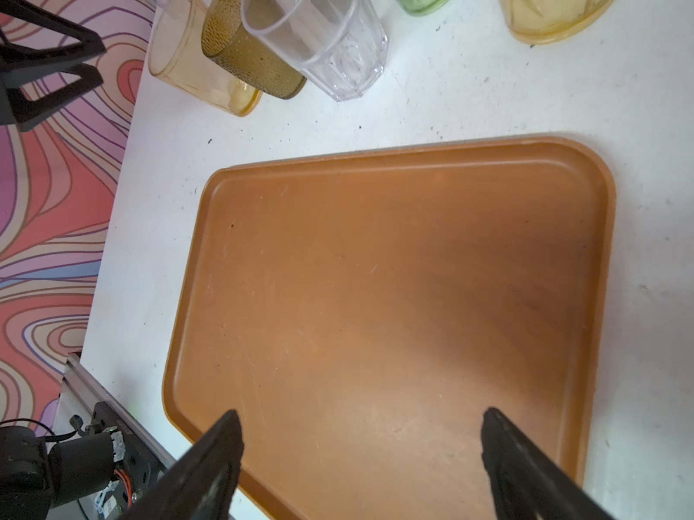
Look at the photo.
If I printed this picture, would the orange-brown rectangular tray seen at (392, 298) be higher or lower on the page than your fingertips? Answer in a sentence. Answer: The orange-brown rectangular tray seen at (392, 298) is higher in the picture.
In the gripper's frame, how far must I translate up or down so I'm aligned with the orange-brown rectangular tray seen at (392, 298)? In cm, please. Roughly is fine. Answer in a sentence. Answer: It's 3 centimetres down in the gripper's frame.
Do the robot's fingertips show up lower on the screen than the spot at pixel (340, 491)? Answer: No.
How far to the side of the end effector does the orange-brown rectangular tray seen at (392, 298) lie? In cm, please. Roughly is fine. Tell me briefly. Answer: Probably 3 centimetres right.
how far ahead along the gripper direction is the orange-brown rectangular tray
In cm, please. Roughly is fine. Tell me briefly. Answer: Still 11 centimetres.
